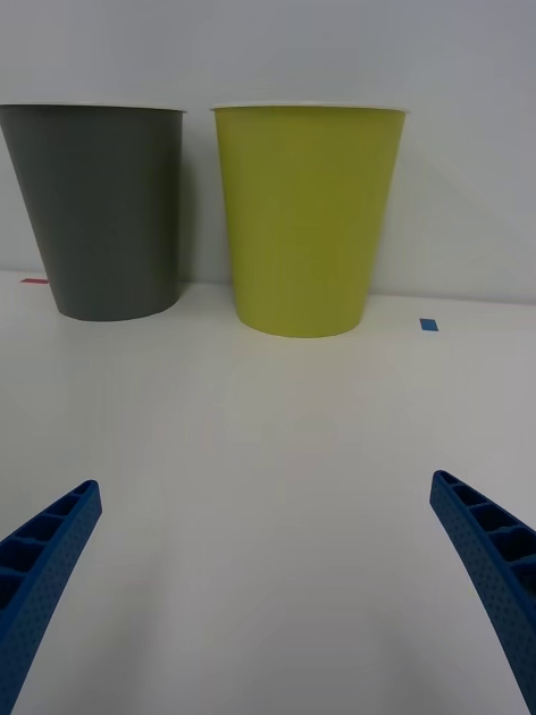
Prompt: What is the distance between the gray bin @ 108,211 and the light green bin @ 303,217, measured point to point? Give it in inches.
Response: 8.2 inches or so.

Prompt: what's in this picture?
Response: two tapered bins stand side by side on a white surface against a pale wall, with gripper fingers reaching in from both sides.

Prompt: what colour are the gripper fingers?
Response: dark blue

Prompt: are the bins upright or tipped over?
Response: they're both standing upright.

